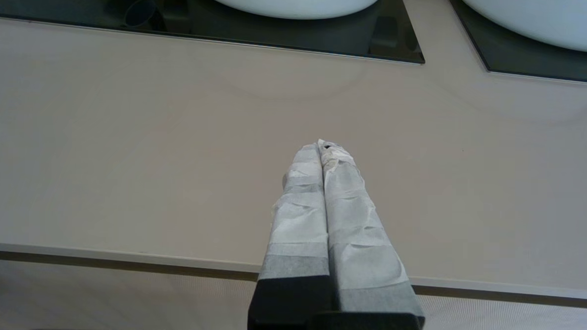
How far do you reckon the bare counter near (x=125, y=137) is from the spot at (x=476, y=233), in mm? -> Straight line: 323 mm.
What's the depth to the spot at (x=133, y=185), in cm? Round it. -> It's roughly 27 cm from the lens.
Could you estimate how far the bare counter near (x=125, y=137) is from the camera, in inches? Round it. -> Depth: 12 in.
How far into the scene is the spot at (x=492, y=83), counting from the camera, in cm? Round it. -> Depth: 39 cm.
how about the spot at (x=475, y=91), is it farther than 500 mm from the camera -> No.
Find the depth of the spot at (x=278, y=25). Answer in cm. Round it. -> It's roughly 42 cm from the lens.
